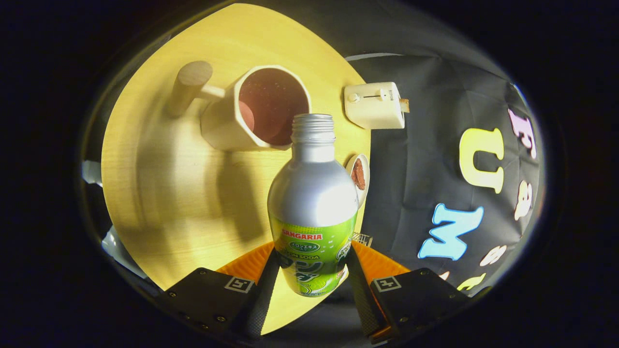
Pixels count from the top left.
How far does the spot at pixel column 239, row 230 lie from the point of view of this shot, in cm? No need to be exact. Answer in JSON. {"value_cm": 23}
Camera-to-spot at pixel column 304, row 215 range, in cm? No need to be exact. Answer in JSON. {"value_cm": 9}
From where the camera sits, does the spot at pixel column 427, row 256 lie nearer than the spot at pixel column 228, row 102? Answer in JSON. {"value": false}
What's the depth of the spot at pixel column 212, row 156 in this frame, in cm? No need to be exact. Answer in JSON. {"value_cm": 19}
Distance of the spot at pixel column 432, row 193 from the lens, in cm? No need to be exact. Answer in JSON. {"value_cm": 55}
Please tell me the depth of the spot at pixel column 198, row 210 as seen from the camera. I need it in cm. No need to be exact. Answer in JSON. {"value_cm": 18}
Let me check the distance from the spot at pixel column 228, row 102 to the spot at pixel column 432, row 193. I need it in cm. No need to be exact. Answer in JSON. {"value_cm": 75}
